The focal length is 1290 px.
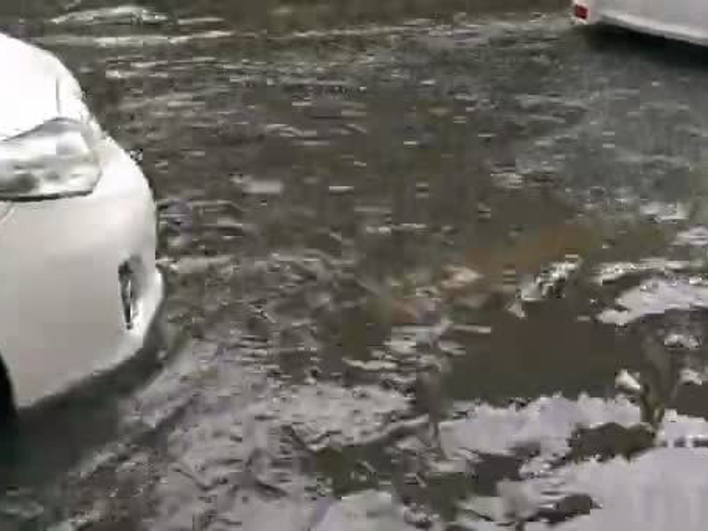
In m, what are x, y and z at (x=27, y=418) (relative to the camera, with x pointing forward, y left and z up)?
(4.14, 1.05, -0.49)

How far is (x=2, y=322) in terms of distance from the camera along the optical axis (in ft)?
12.4

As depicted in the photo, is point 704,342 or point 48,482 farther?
point 704,342

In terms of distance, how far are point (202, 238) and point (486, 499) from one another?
2.37 metres

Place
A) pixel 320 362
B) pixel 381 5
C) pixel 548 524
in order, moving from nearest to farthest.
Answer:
pixel 548 524 < pixel 320 362 < pixel 381 5

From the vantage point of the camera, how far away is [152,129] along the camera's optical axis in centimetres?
738

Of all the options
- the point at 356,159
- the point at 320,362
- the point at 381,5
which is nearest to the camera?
the point at 320,362

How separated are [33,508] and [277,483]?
0.76 metres

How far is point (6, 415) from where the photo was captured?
4002mm

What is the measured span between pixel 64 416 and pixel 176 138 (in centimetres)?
317

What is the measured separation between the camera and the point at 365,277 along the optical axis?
557 cm

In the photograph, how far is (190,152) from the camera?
709 centimetres

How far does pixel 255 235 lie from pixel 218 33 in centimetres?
398

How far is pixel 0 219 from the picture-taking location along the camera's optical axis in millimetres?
3777

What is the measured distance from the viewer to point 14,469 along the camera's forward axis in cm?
414

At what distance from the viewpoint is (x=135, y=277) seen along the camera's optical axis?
4.33m

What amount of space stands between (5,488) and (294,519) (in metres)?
0.92

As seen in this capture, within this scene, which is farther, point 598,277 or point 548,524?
point 598,277

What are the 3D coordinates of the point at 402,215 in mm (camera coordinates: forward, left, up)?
(6245, -236, 243)

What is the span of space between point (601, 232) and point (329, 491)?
8.05ft

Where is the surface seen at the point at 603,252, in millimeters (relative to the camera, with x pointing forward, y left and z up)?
(5827, -1120, 59)

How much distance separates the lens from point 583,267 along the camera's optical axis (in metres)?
5.68

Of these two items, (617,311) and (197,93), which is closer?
(617,311)
